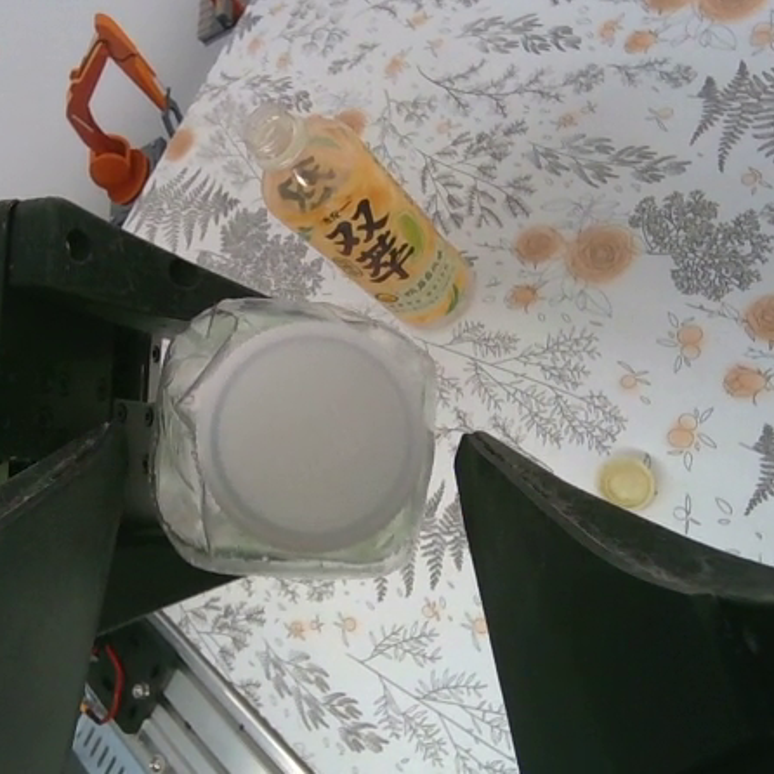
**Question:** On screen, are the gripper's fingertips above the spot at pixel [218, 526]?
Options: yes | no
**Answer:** yes

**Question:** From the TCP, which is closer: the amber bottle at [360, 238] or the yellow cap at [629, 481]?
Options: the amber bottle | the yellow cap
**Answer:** the amber bottle

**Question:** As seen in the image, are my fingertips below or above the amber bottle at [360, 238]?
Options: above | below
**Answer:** below

